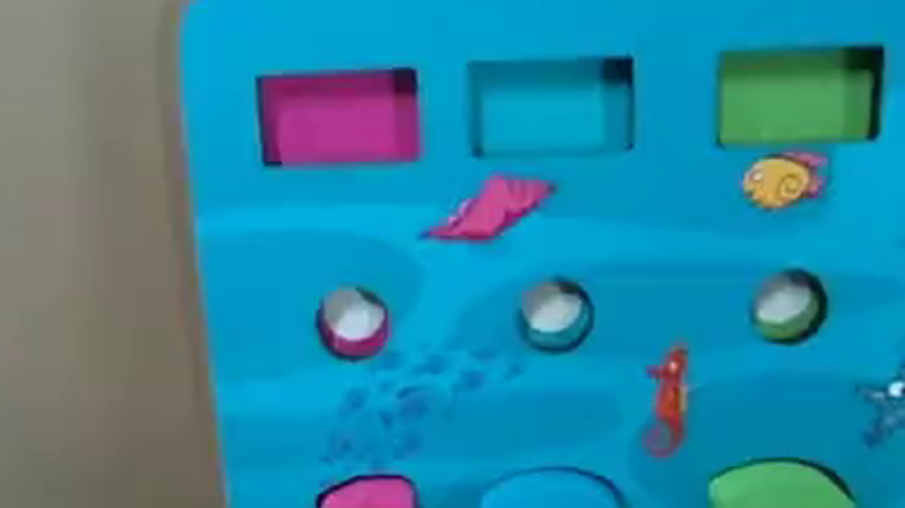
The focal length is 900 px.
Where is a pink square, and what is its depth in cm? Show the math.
Pixel: (319, 118)
Endpoints: (260, 123), (417, 114)
Size in pixels = sqrt((417 - 260)**2 + (123 - 114)**2) = 157 px
Physical size ~ 2.5 cm
Distance = focal length * physical size / size in pixels = 900 * 2.5 / 157 = 14.3 cm
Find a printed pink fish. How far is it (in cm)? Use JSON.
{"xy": [504, 199], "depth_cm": 14.4}
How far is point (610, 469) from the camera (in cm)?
15.4
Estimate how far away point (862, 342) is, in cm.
14.8
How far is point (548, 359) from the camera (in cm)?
15.0
